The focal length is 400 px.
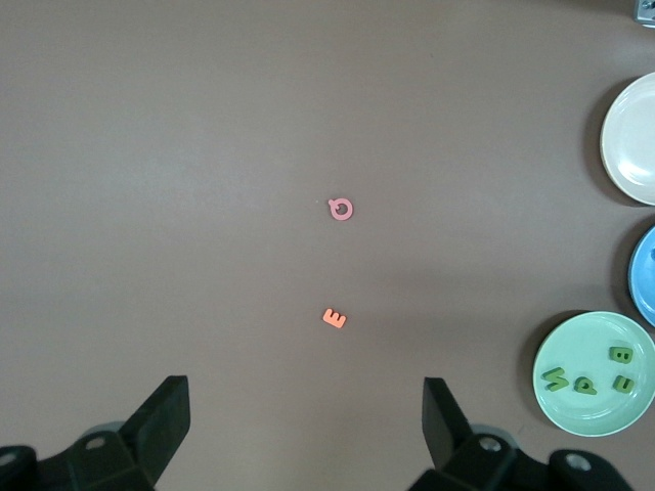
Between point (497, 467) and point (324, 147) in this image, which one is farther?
point (324, 147)

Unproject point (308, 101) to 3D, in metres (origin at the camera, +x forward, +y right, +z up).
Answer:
(0.590, -0.033, 0.221)

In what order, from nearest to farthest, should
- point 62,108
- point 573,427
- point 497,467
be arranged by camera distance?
point 497,467, point 62,108, point 573,427

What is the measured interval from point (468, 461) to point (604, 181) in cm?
66.5

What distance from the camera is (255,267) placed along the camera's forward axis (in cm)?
60.6

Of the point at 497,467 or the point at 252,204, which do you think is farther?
the point at 252,204

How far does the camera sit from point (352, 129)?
1.951 ft

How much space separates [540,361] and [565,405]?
8.9 centimetres

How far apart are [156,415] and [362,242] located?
0.50 metres

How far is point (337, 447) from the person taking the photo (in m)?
0.63

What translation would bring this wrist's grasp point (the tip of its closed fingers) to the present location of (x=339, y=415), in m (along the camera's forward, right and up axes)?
(0.462, 0.024, -0.201)

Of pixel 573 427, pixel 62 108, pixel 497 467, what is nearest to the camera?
pixel 497 467

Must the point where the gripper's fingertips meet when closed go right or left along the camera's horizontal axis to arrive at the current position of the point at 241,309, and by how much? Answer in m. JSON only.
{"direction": "left", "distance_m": 0.128}

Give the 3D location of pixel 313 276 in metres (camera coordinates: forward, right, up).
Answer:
(0.609, -0.026, -0.041)

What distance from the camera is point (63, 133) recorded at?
58.3 cm

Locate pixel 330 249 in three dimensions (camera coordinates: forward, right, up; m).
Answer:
(0.607, -0.001, 0.001)

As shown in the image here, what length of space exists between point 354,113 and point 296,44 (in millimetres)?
132

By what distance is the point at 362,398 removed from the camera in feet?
2.05

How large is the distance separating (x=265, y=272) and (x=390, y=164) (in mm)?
251

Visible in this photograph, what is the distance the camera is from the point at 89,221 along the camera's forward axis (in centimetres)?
59.3

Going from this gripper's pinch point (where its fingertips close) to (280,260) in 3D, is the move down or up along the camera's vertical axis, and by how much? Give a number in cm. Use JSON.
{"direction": "up", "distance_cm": 4.6}

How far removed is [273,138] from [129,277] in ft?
1.00

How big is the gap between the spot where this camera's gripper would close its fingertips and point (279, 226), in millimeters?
454

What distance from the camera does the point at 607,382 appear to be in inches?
24.79

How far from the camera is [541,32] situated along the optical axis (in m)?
0.59

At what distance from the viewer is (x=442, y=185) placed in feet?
1.98

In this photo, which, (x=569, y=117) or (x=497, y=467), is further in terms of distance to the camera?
(x=569, y=117)
